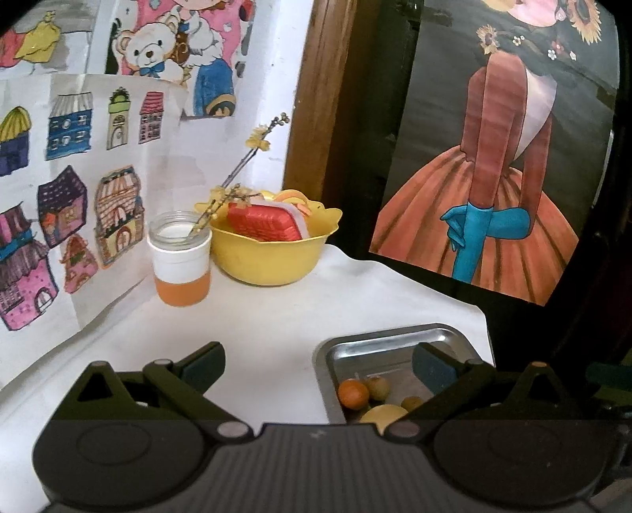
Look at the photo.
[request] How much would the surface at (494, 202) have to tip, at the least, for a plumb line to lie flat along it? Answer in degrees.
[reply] 1
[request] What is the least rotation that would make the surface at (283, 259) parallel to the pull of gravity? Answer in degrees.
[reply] 19
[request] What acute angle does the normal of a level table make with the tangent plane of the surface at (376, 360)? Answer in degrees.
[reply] 86
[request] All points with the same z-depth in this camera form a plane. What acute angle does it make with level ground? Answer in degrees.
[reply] 62
